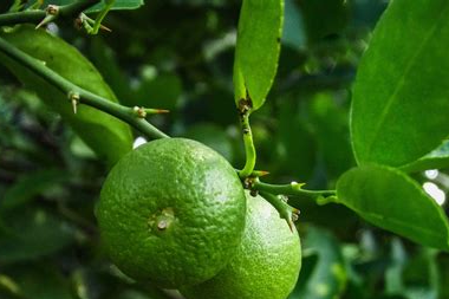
| camera depth of the smaller lime located at (253,268) (cm) | 42.2 |
| lens-to-green leaf located at (79,75) distance (cm) | 46.1 |
| the thorn on branch located at (148,111) distance to camera (cm) | 43.0 |
| estimated depth of the spot at pixel (143,213) (cm) | 40.2 |
| lens-to-spot at pixel (154,216) distance (cm) | 40.3 |
| the spot at pixel (251,252) z distance from camera (cm) | 42.4 |
| the spot at pixel (376,86) depth (cm) | 42.1 |
